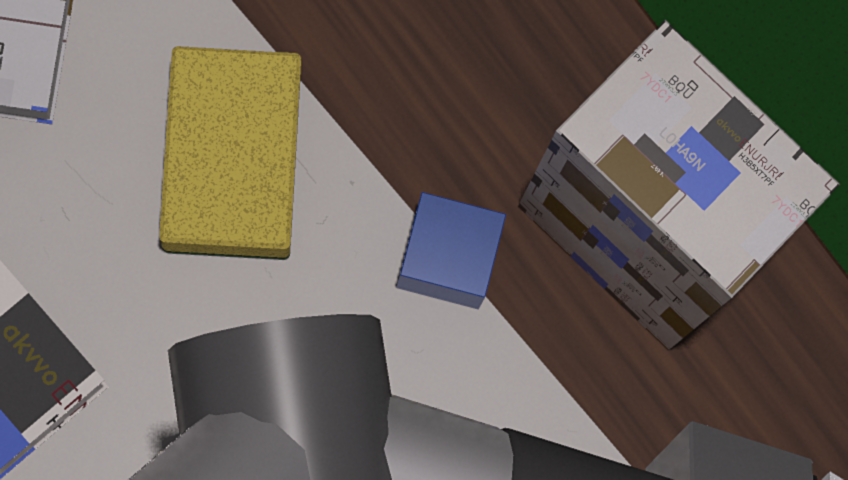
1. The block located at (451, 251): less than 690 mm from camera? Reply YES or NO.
NO
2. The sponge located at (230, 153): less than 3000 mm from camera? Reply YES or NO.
YES
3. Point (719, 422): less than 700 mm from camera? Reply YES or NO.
NO
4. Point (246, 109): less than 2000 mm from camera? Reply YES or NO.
YES
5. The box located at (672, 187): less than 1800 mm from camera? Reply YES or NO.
YES
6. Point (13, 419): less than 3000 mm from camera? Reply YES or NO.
YES
